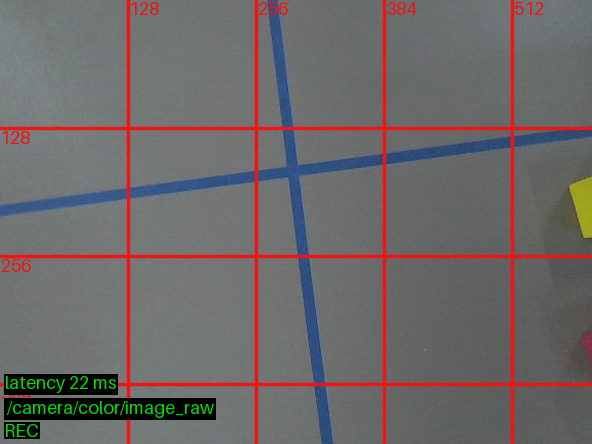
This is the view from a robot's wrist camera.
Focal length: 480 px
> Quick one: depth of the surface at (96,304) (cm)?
The surface at (96,304) lies at roughly 45cm from the camera.
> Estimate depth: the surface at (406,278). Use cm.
Along the camera's viewing axis, the surface at (406,278) is 44cm out.
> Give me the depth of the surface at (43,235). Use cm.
The distance from the camera to the surface at (43,235) is 46cm.
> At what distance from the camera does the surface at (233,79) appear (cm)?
The z-distance from the camera to the surface at (233,79) is 47cm.
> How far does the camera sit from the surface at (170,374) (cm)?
The scene depth at the surface at (170,374) is 44cm.
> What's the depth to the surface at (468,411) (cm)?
The camera is separated from the surface at (468,411) by 42cm.
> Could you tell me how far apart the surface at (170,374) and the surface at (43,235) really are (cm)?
The direct distance between the surface at (170,374) and the surface at (43,235) works out to 18cm.
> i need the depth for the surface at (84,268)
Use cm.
The surface at (84,268) has a depth from the camera of 45cm.
